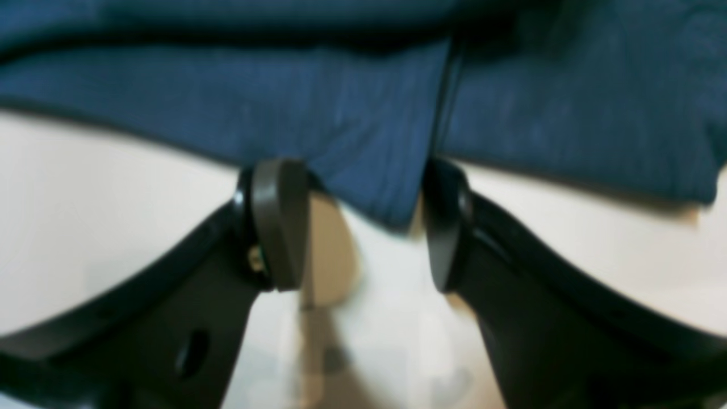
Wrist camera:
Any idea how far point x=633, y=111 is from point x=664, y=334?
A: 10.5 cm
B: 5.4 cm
A
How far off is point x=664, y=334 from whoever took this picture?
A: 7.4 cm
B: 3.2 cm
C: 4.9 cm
C
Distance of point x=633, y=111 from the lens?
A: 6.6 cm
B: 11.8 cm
B
